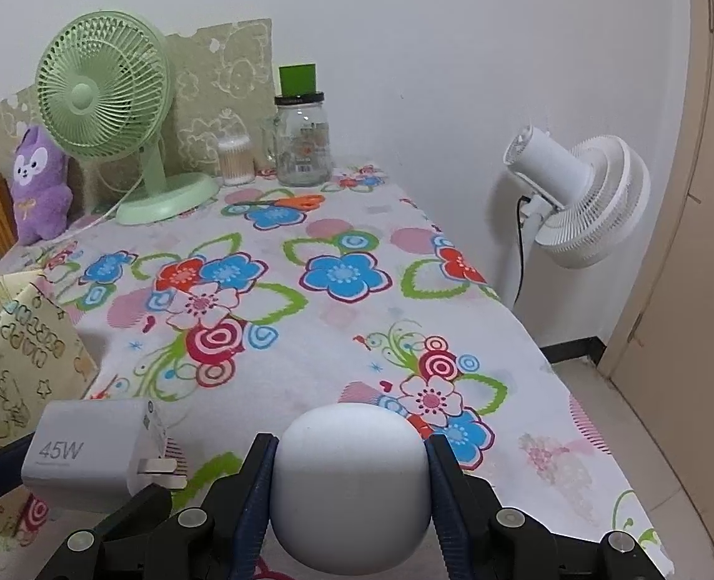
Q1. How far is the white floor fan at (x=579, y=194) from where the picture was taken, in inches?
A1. Maybe 23.4 inches.

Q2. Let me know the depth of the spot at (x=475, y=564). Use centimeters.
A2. The camera is 6.1 centimeters from the spot at (x=475, y=564).

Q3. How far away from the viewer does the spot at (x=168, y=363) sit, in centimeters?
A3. Roughly 25.5 centimeters.

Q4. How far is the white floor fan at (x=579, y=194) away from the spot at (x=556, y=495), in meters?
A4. Roughly 0.589 meters.

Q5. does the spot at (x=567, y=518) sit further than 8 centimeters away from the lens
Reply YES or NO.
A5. YES

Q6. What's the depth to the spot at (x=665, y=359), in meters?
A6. Depth: 0.892 meters.

